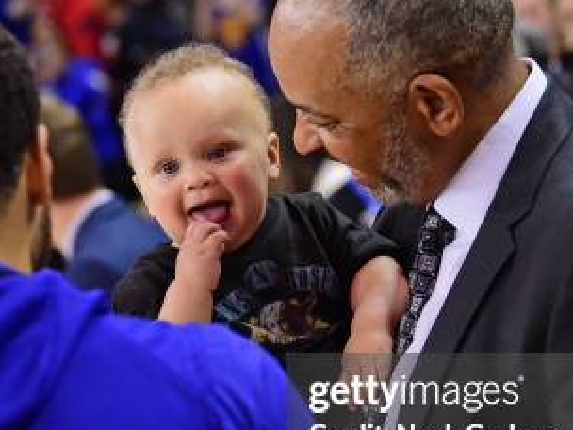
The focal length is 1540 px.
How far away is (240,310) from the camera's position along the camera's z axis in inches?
94.8

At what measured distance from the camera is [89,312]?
1.56m

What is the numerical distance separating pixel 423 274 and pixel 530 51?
7.91 ft

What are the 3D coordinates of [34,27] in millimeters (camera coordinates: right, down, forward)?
(-1730, -1291, 10558)

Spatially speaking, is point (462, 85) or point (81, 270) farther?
point (81, 270)

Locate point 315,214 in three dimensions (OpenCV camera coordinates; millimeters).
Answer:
(48, -1, 2568)

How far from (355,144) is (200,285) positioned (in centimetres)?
32

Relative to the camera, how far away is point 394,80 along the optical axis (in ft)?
7.07

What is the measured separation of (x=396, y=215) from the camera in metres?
2.64

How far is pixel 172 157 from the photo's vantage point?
8.21ft

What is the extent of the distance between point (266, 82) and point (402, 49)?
7.87 meters

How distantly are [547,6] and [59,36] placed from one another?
4.28 meters

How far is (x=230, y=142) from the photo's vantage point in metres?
2.50

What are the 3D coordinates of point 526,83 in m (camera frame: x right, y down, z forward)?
(0.34, -0.19, 2.25)

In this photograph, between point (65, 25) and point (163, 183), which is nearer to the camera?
point (163, 183)

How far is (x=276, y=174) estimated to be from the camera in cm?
262

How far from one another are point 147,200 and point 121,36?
880 centimetres

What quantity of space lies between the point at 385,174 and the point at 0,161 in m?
0.81

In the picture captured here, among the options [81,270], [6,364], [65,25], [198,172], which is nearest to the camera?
[6,364]

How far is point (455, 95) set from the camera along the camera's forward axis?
2160mm

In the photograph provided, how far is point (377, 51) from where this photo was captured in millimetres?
2138

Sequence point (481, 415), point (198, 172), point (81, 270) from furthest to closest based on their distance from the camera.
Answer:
point (81, 270), point (198, 172), point (481, 415)

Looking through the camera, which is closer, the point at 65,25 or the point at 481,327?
the point at 481,327
